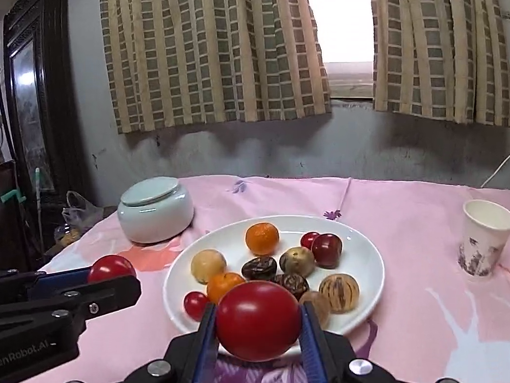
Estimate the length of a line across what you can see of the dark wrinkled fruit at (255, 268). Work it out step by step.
Physical size ≈ 4.2 cm
Edge pixels: (241, 268), (276, 268)
Apparent size = 276 - 241 = 35 px
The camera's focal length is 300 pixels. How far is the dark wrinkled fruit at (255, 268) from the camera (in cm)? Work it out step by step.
Depth = focal length × physical size / apparent size = 300 × 4.2 / 35 = 36.0 cm
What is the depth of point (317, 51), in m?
0.836
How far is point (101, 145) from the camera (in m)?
1.380
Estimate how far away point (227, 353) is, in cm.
26.1
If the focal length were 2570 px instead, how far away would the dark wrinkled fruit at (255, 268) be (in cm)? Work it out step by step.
Depth = focal length × physical size / apparent size = 2570 × 4.2 / 35 = 308.4 cm
